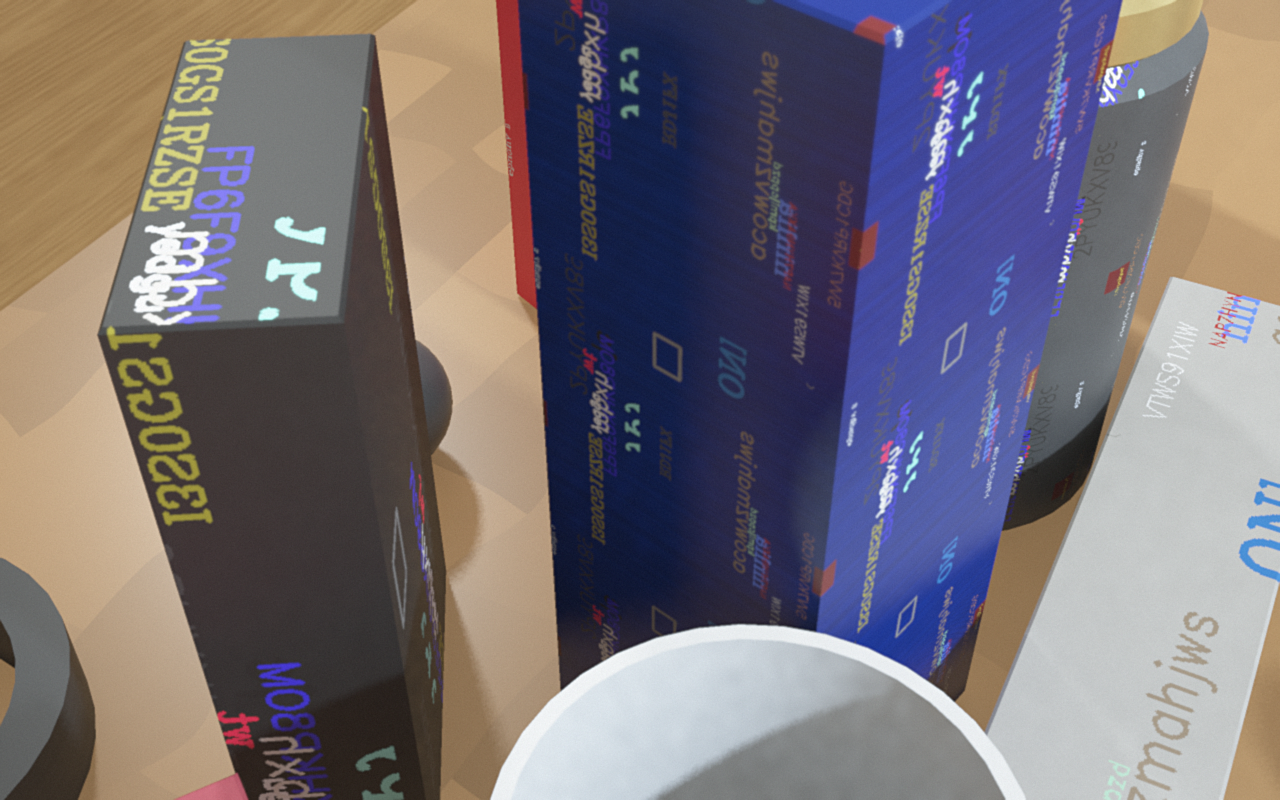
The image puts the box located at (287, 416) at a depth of 23.7 centimetres.
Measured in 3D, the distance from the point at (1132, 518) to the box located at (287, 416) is 20.6 centimetres.
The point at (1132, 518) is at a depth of 35.3 centimetres.
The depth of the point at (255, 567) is 25.9 centimetres.
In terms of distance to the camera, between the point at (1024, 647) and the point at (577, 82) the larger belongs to the point at (1024, 647).
